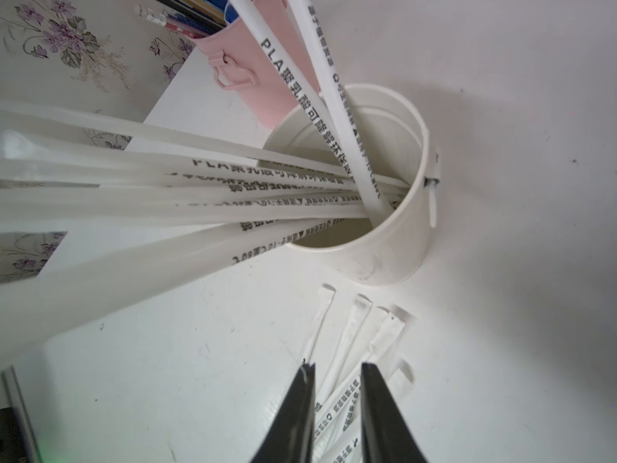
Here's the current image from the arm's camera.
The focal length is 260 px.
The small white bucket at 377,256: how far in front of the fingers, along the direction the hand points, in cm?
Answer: 5.3 cm.
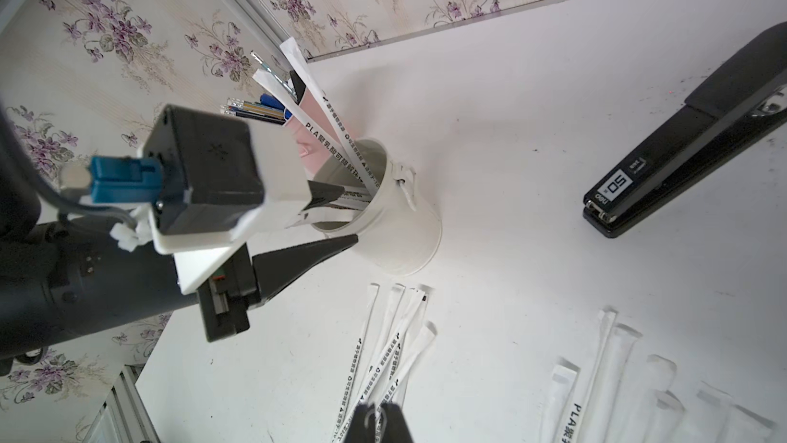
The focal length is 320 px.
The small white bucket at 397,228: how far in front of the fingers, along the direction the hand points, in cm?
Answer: 20.4 cm.
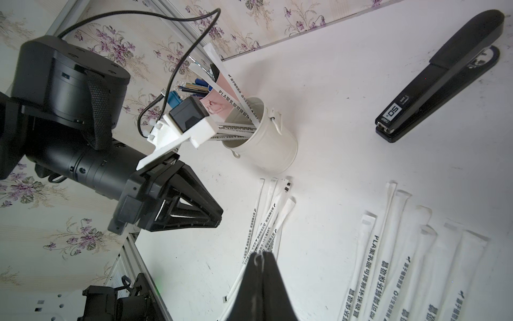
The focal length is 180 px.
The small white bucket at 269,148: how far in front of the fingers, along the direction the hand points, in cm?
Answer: 21.0 cm.
